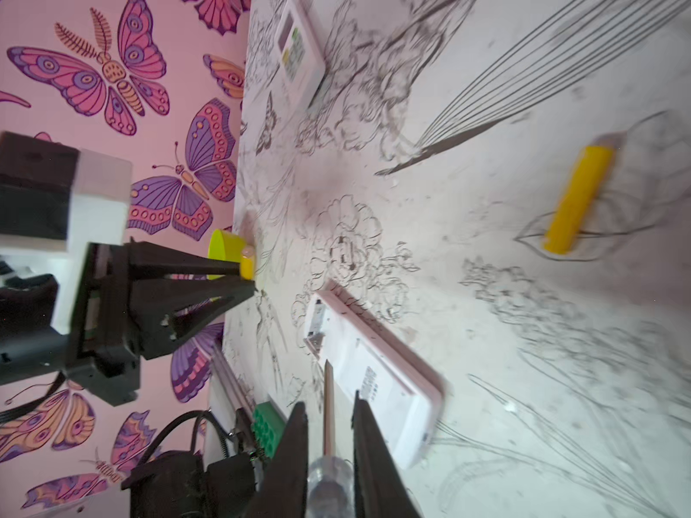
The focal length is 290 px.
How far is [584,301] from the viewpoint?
0.13 metres

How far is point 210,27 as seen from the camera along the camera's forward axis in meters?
0.53

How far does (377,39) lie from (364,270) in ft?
0.59

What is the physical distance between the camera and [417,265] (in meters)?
0.20

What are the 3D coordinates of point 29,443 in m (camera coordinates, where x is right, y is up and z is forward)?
(-0.554, -0.302, 0.486)

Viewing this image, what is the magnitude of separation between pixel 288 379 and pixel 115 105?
51.0 cm

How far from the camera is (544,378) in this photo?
144 millimetres

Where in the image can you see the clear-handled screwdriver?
[330,481]

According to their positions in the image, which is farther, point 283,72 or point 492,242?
point 283,72

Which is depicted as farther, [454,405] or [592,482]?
[454,405]

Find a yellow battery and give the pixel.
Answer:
(245, 265)

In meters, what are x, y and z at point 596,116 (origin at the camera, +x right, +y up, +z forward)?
(0.107, 0.057, 0.130)

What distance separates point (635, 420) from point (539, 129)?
121 millimetres

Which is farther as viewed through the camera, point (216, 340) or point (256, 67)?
point (216, 340)

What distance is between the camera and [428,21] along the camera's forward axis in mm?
200

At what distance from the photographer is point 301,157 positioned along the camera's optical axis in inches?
13.35

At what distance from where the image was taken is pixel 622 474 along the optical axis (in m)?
0.12

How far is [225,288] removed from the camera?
20.2cm

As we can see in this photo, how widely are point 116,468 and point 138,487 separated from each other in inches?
15.37
